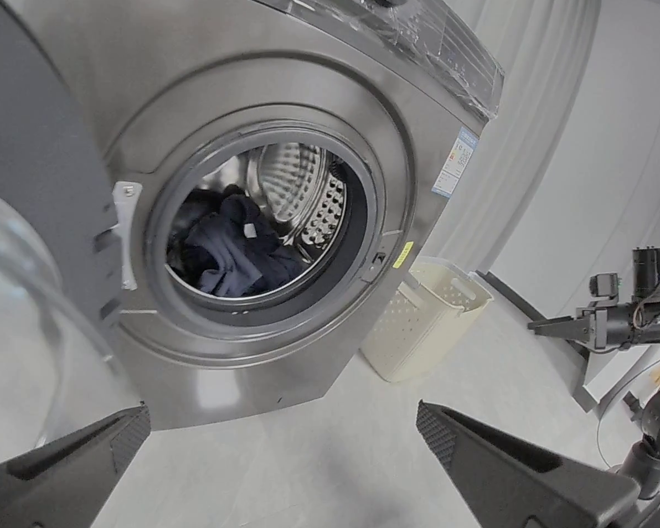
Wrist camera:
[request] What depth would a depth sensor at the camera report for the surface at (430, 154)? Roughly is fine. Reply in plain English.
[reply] The distance from the camera to the surface at (430, 154) comes out to 395 millimeters.
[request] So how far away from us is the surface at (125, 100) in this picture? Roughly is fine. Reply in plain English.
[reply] The picture puts the surface at (125, 100) at a depth of 175 millimeters.
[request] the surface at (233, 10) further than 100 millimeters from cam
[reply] yes
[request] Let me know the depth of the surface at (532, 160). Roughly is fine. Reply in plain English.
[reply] Measured from the camera, the surface at (532, 160) is 1885 millimeters away.
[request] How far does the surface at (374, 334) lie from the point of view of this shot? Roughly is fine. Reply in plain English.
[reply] In this image, the depth of the surface at (374, 334) is roughly 937 millimeters.
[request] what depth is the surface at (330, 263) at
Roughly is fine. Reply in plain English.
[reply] The z-distance from the camera to the surface at (330, 263) is 502 millimeters.
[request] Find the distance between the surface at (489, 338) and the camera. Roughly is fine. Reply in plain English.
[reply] From where the picture was taken, the surface at (489, 338) is about 1536 millimeters away.
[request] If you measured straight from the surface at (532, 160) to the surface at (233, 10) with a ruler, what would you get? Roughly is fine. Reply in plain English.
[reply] The surface at (532, 160) and the surface at (233, 10) sit about 2410 millimeters from each other.
